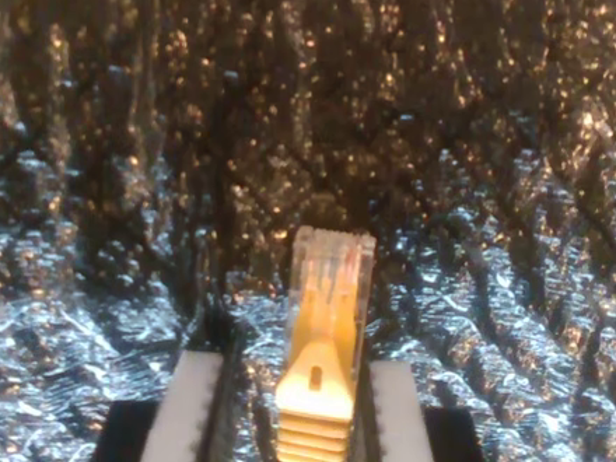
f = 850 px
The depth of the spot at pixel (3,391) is 15 centimetres.
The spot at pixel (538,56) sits 13 centimetres from the camera.
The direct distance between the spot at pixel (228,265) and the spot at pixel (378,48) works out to 4 centimetres.
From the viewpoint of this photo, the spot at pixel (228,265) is 14 centimetres away.
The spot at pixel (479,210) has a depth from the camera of 14 centimetres.
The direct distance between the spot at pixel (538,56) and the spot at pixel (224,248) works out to 6 centimetres.
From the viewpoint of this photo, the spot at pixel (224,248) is 14 centimetres away.
